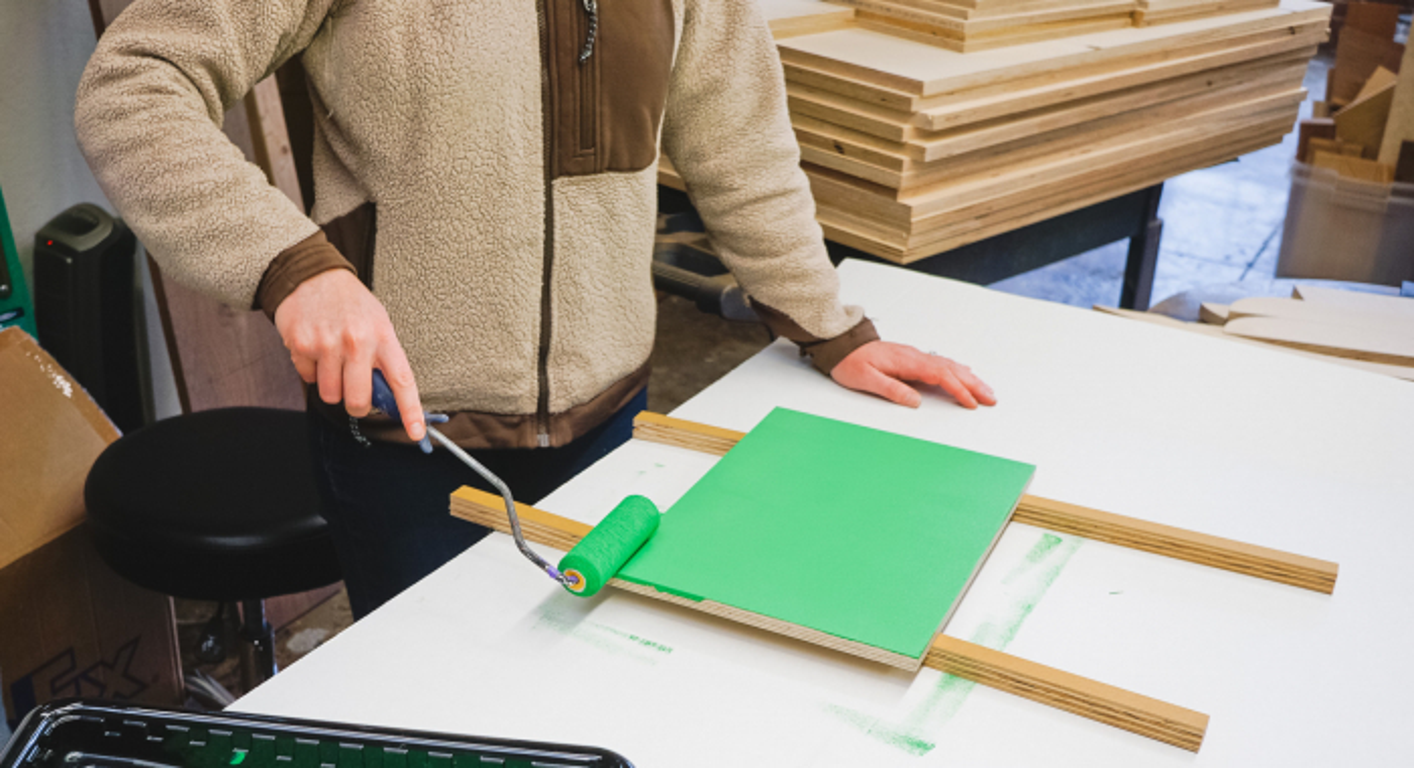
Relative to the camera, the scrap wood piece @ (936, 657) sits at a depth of 4.3 feet.
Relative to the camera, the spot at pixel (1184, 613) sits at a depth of 4.5 feet.
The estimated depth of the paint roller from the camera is 4.4 feet.
